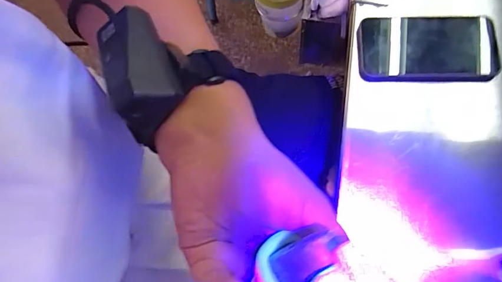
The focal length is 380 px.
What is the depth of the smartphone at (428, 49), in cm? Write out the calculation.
Opposite edges: (357, 49), (497, 49)
True span across the view ≈ 16.7 cm
Apparent span = 497 − 357 = 140 px
Distance from the camera = focal length × true span ÷ apparent span = 380 × 16.7 ÷ 140 = 45.3 cm
